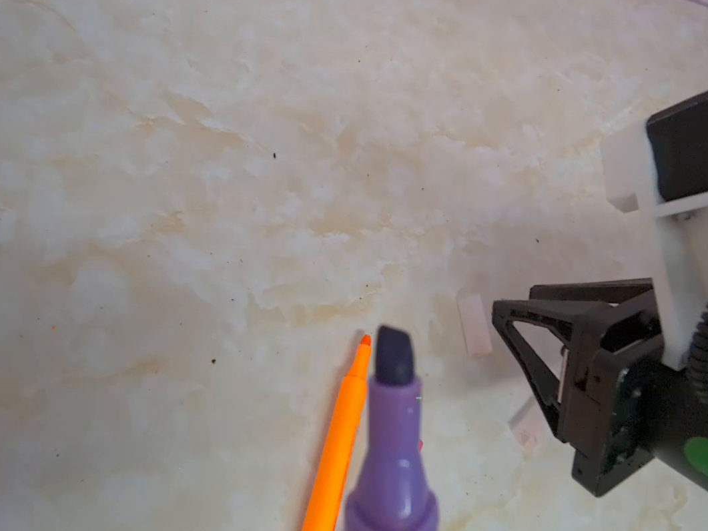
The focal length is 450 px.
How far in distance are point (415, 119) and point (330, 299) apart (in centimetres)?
15.3

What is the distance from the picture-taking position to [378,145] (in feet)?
1.047

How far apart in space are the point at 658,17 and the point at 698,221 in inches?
19.86

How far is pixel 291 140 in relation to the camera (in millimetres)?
298

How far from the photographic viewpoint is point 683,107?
15.2 centimetres

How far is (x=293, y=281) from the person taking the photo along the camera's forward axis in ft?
0.859

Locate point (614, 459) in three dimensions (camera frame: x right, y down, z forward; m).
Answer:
(0.109, 0.076, 0.173)

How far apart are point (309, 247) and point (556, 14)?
1.206 ft

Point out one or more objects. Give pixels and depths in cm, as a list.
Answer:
- purple pen [390, 455]: 6.2 cm

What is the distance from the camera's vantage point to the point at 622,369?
160mm

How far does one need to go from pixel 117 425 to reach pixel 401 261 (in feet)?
0.577

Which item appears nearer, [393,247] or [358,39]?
[393,247]

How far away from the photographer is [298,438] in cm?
22.9

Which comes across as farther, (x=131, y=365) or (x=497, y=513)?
(x=497, y=513)

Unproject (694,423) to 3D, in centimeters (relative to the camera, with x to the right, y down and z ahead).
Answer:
(13.0, 5.6, 15.7)

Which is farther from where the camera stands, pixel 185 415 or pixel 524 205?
pixel 524 205

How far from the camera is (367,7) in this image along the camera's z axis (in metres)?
0.366

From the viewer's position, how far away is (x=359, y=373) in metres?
0.243
